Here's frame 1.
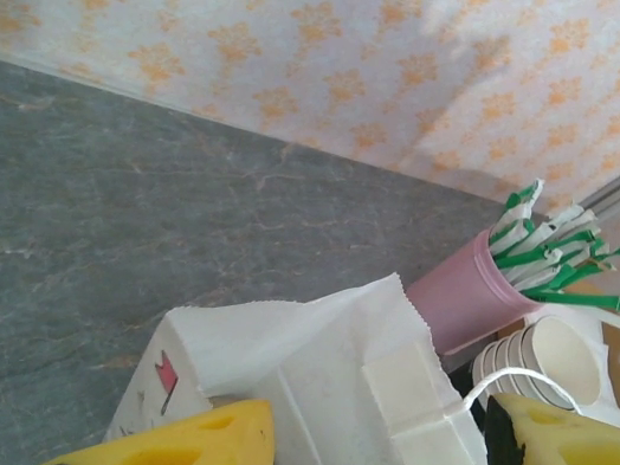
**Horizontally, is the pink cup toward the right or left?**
right

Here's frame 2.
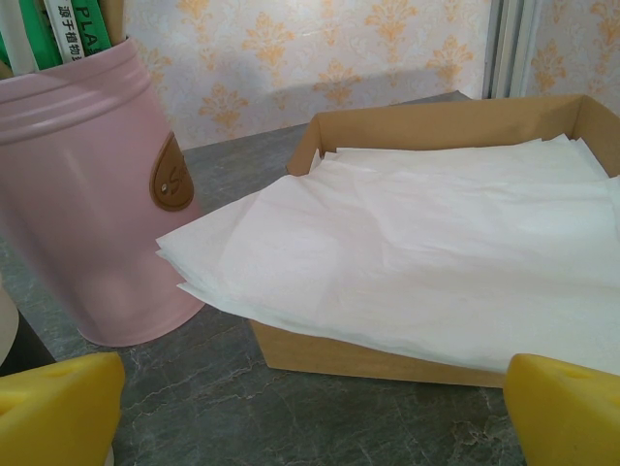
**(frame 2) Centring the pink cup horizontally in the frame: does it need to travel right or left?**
right

